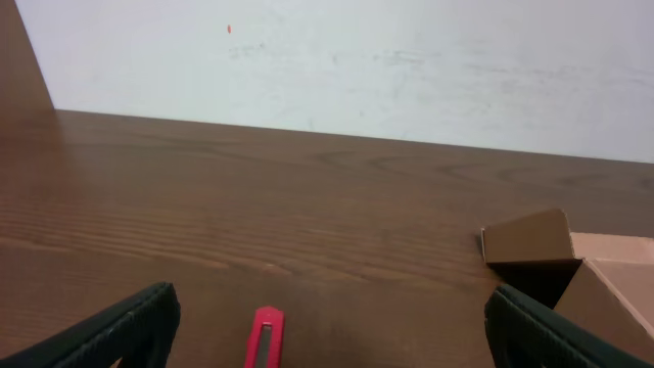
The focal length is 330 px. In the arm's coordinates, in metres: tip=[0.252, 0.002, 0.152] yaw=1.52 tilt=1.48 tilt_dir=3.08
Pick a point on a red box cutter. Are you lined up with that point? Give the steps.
Red box cutter: at (264, 341)
Going straight down, the gripper lands: below the picture
Offset right in the picture ≈ -0.038 m
Offset up in the picture ≈ 0.092 m
Picture right, in the arm's axes = (cos(yaw), sin(yaw)) = (cos(1.52), sin(1.52)) = (0.051, 0.999)
Picture up, in the arm's axes = (-sin(yaw), cos(yaw)) = (-0.999, 0.051)
Move = offset right × picture right + offset up × picture up = -0.038 × (0.051, 0.999) + 0.092 × (-0.999, 0.051) = (-0.094, -0.033) m
Target = tip + move = (0.252, 0.002) + (-0.094, -0.033) = (0.158, -0.031) m
Length of the move = √((-0.094)² + (-0.033)²) = 0.100 m
Lined up (within 0.02 m)? 0.100 ≥ 0.02, so no
